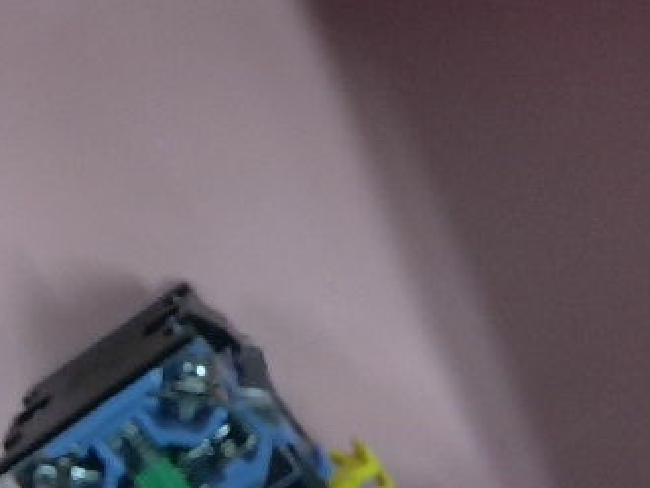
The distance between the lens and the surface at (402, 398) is 6.1in.
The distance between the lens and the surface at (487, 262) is 6.0in.
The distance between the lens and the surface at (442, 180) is 5.8in.
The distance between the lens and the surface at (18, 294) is 5.5in.
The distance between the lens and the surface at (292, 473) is 4.9in.
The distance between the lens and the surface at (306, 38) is 5.4in.
